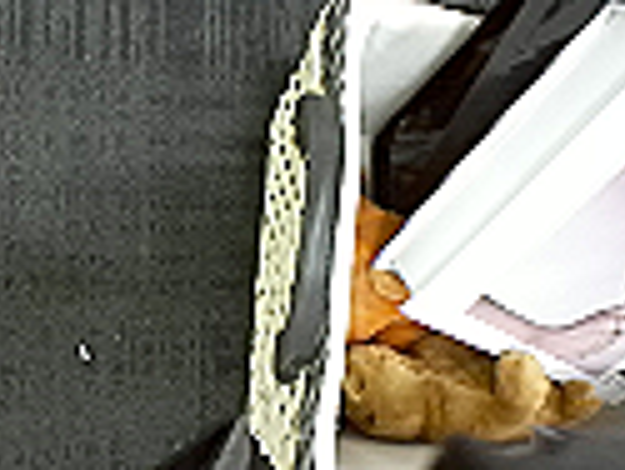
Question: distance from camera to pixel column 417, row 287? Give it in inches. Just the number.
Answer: 9.3

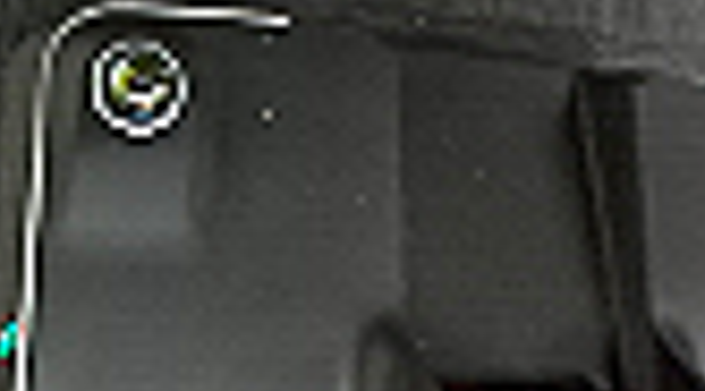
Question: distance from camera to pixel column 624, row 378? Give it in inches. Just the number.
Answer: 21.8

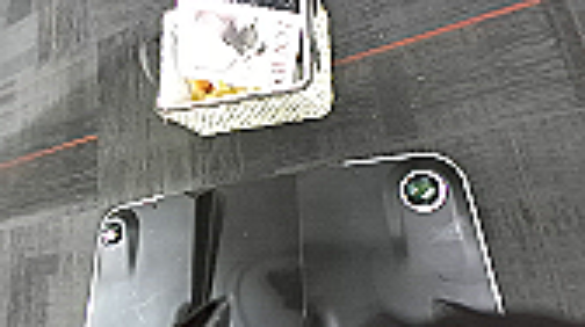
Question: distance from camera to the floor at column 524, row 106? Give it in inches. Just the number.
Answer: 23.7

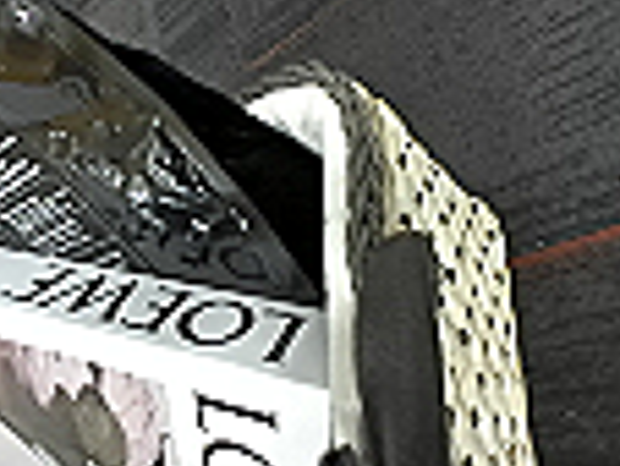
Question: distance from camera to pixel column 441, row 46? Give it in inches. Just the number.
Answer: 18.2

